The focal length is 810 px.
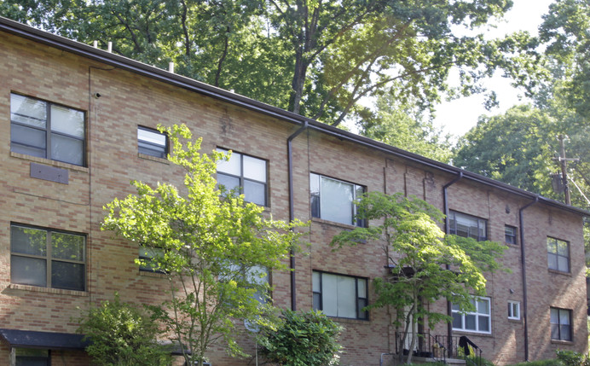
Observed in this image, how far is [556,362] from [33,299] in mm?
21340

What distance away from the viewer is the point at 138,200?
16678 mm

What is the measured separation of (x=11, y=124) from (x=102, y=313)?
14.1 feet

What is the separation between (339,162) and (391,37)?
14.9 meters

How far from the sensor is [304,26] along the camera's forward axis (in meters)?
37.7

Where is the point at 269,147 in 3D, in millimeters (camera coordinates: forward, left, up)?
(22258, 699, 983)

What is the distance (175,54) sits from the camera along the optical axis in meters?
37.6

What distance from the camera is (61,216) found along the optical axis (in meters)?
16.6

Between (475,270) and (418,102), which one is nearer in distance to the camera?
(475,270)

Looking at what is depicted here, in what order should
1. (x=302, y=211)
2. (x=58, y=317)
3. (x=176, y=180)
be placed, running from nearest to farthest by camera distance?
(x=58, y=317) < (x=176, y=180) < (x=302, y=211)

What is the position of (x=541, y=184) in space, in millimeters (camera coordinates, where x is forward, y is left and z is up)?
(53522, -15866, -120)

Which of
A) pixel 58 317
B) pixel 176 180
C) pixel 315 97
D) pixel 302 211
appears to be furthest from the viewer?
pixel 315 97

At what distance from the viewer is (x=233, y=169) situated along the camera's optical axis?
2110cm

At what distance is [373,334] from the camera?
2495 centimetres

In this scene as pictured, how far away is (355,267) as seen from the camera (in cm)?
2467

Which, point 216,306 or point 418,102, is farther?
point 418,102

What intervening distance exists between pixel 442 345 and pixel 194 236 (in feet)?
42.1

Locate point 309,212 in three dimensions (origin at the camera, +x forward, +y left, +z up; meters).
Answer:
(23.07, -0.39, -0.85)

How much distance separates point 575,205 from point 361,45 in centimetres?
2317

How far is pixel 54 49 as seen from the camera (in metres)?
16.9

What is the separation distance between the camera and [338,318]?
2362 cm

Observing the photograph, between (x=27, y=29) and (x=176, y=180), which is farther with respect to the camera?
(x=176, y=180)

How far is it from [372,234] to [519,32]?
18.5 m
